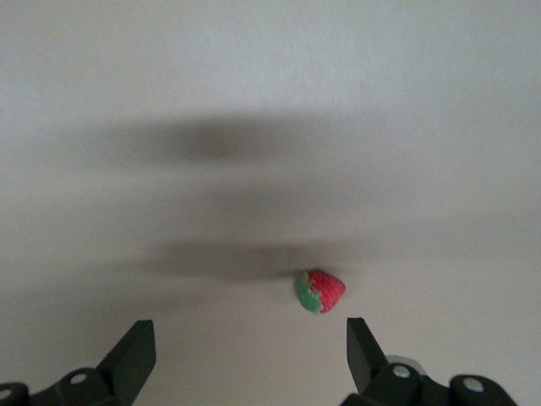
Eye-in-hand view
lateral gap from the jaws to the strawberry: 4.6 cm to the right
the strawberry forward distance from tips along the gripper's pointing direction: 7.4 cm
